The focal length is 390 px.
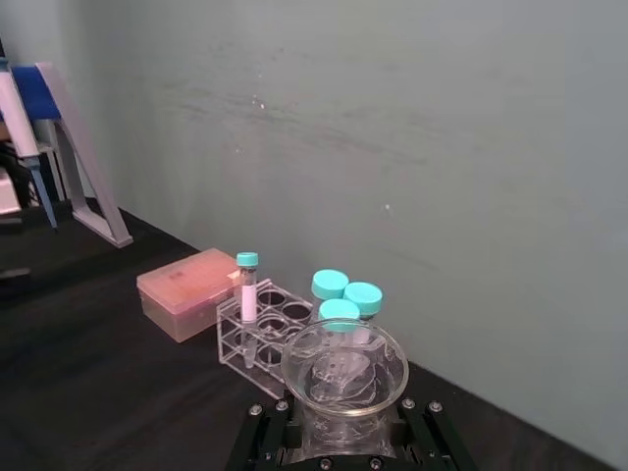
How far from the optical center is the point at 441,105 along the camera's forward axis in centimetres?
60.0

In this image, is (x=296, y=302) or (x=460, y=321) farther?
(x=460, y=321)

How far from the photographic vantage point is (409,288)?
0.743m

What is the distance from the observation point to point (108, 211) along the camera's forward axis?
0.609m

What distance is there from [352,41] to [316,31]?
8.0 centimetres

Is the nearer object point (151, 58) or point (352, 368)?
point (352, 368)

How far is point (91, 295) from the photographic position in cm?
51.1

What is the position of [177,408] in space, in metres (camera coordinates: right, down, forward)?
(-0.131, 0.165, 0.368)

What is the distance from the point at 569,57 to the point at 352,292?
42.8 cm

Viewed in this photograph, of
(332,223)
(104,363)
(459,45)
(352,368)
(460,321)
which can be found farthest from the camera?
(332,223)

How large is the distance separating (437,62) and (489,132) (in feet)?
0.438

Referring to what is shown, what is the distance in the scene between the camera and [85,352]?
1.384 feet

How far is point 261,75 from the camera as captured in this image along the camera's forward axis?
798 mm

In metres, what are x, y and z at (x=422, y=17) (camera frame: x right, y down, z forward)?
(0.164, -0.330, 0.577)

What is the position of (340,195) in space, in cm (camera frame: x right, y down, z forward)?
(5.5, -8.1, 77.2)

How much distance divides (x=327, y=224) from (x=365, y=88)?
0.923ft

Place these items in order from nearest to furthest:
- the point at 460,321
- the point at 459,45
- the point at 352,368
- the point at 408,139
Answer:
the point at 352,368, the point at 459,45, the point at 408,139, the point at 460,321

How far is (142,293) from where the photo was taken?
18.17 inches

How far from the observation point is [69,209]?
0.740 meters

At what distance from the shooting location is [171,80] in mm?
989

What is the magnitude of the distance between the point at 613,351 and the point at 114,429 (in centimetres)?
65.7

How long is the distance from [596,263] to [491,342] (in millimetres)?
218

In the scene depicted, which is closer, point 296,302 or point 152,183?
point 296,302
